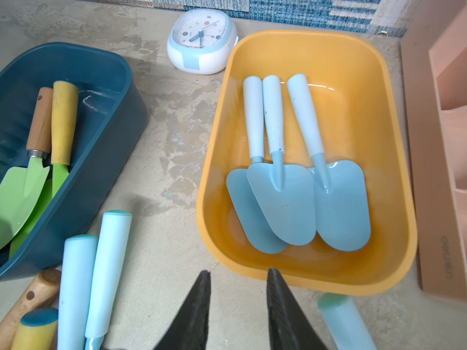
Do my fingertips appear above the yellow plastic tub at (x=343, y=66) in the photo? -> no
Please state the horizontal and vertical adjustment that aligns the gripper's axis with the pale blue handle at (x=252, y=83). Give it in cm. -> 1.5 cm to the right; 7.2 cm up
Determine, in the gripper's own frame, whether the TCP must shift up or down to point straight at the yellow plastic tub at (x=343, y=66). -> up
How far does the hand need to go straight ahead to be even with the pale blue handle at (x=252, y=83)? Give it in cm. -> 21.0 cm
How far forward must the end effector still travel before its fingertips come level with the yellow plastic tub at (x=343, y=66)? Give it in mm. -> 212 mm
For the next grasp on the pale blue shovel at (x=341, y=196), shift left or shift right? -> right
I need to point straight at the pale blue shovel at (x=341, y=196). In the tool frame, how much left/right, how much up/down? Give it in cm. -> 10.3 cm to the right; 2.0 cm down
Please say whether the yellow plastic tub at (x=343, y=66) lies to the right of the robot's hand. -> yes
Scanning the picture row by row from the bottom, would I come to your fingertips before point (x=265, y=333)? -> no
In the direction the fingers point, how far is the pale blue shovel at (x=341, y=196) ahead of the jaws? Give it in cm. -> 10.7 cm
